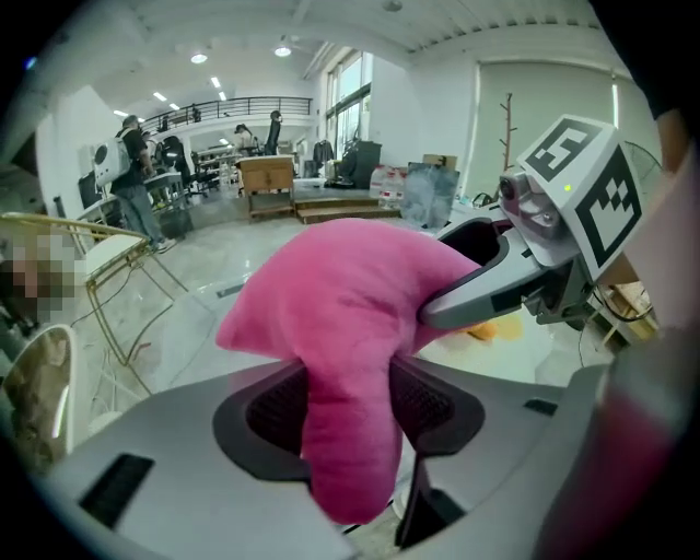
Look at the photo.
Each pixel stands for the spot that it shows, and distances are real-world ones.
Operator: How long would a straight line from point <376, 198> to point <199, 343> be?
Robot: 2.64 metres.
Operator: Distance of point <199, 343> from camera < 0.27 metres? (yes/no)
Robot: No.
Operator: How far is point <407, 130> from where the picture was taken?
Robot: 2.22 metres.
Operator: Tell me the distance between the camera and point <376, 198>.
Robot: 2.42 metres.
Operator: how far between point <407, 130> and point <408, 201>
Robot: 1.49 metres.
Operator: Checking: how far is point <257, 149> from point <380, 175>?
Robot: 1.75 metres.
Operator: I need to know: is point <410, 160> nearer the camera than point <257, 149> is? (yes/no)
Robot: No.
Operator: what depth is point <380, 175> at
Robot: 2.27 metres.
